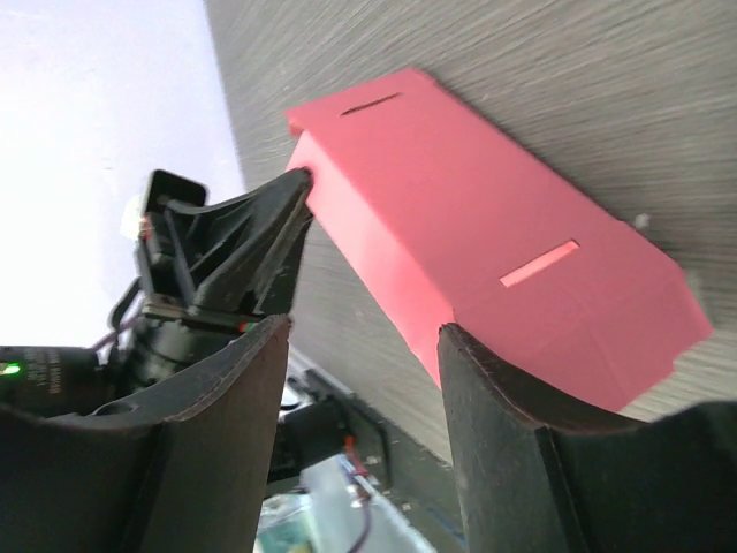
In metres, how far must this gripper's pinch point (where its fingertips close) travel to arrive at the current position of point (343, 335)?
0.316

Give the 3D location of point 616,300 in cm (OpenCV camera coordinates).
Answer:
(8.1, 0.8, 14.6)

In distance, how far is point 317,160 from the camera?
0.203 meters

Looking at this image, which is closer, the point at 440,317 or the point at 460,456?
the point at 460,456

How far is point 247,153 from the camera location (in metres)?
0.599

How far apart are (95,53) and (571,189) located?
67.4 centimetres

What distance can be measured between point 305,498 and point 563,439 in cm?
87.9

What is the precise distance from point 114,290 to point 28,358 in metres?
0.475

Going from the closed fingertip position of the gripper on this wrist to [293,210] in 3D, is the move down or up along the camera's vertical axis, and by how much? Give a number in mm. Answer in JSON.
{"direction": "up", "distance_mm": 49}

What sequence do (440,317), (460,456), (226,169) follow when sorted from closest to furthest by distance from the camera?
(460,456) < (440,317) < (226,169)

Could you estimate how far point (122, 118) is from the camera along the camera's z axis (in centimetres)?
62.8

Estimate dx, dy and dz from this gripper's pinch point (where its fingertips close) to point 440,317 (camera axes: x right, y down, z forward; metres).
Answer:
(0.026, -0.004, 0.000)

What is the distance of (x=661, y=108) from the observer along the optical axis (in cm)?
15.2

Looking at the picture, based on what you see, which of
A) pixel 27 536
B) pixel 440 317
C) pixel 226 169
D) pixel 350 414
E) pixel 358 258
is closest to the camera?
pixel 27 536

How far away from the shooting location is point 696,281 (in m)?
0.157

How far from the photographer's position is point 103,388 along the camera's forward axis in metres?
0.244

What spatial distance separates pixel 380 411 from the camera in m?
0.430

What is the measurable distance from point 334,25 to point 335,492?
58.7cm

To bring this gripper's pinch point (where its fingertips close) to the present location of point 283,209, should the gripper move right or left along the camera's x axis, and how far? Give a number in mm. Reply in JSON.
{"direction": "left", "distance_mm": 37}

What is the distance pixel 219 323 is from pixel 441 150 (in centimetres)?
13.9

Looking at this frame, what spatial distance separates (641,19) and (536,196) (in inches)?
2.64

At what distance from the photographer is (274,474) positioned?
0.436 meters

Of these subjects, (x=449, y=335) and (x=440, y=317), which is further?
(x=440, y=317)

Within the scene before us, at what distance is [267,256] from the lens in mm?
218

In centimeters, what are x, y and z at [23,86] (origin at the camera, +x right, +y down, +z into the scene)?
(-44.4, -24.2, 57.2)

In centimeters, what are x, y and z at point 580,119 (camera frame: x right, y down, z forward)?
(8.4, -6.3, 17.9)

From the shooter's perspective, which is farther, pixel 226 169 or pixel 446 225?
pixel 226 169
